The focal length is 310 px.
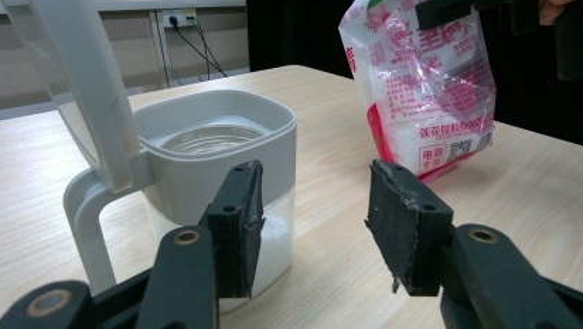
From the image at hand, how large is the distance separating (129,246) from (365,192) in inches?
7.49

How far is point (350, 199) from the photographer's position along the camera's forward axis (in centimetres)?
26.3

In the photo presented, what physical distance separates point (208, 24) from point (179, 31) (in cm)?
16.4

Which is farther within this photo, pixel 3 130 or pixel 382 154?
pixel 3 130

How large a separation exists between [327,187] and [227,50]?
1628 mm

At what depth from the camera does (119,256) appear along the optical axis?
0.678 feet

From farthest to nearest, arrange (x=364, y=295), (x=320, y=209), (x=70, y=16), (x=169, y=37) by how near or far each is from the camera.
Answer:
(x=169, y=37)
(x=320, y=209)
(x=364, y=295)
(x=70, y=16)

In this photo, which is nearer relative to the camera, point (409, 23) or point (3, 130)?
point (409, 23)

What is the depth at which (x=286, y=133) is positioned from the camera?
0.462 ft

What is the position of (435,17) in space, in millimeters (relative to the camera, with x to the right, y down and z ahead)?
(121, -124, 255)

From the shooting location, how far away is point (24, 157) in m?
0.316

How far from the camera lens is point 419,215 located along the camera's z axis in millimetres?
70

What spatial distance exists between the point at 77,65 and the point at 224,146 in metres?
0.101

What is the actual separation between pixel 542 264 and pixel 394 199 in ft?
0.643

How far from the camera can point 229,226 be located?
0.071 metres

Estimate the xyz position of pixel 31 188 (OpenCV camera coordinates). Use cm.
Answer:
(-22.9, 2.1, 27.0)

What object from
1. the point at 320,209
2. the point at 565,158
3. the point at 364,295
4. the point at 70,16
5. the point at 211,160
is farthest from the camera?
the point at 565,158

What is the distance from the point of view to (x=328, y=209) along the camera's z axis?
25.1 cm

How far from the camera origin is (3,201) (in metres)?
0.254

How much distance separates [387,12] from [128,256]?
0.280 m

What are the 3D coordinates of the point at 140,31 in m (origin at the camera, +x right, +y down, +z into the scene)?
(-0.708, -0.626, 1.436)

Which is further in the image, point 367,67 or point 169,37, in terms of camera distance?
point 169,37

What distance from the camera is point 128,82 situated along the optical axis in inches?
59.22
